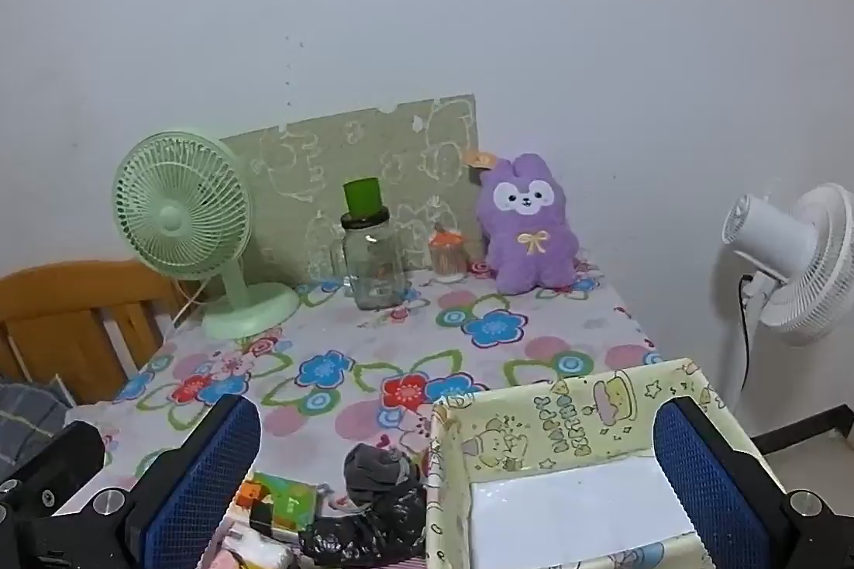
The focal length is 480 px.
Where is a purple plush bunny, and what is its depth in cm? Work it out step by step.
Pixel: (521, 206)
Opposite edges: (486, 233), (565, 216)
Size in the image = sqrt((565 - 486)^2 + (233 - 216)^2) = 81 px
Actual size: about 12.1 cm
Distance from the camera = focal length * actual size / size in the image = 480 * 12.1 / 81 = 71.7 cm
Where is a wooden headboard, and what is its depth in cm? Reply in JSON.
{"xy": [69, 301], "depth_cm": 79.9}
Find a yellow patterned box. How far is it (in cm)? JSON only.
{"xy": [504, 434], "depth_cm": 33.4}
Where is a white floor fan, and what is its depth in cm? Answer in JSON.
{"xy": [814, 252], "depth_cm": 61.5}
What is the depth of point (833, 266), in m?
0.55
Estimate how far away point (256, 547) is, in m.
0.24
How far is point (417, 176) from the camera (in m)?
0.78
